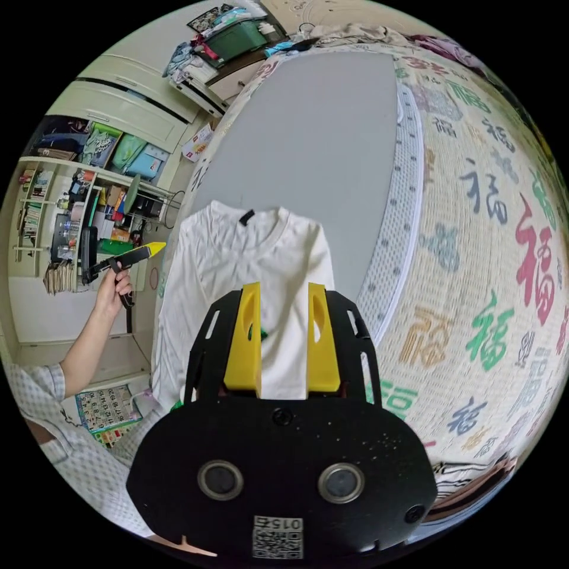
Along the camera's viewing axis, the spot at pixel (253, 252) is 30.0 centimetres out.
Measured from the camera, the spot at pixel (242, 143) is 33.0 centimetres away.
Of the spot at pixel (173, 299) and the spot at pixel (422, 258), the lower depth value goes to the spot at pixel (422, 258).
